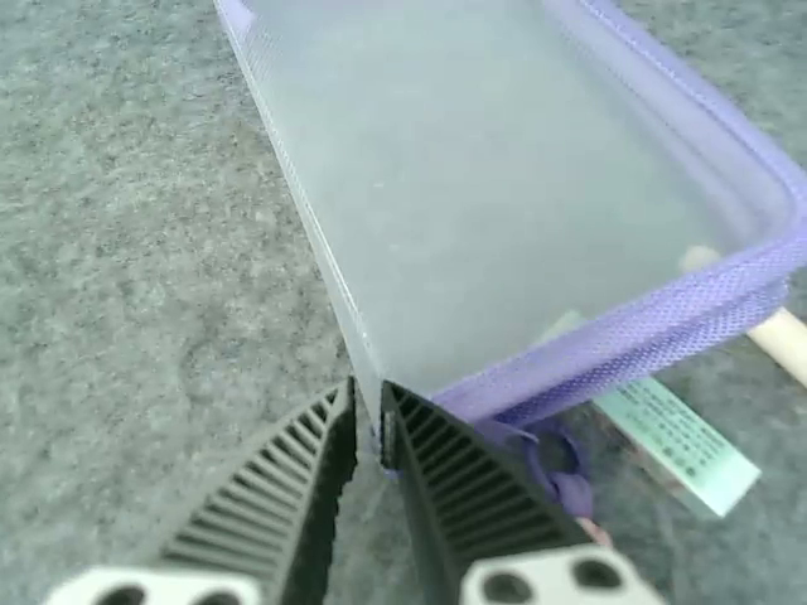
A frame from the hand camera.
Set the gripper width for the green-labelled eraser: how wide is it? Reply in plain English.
Just about 0.8 inches.
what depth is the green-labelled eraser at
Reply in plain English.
Estimated at 5.6 inches.
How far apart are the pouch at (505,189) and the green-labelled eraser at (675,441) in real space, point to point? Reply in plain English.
3.7 inches
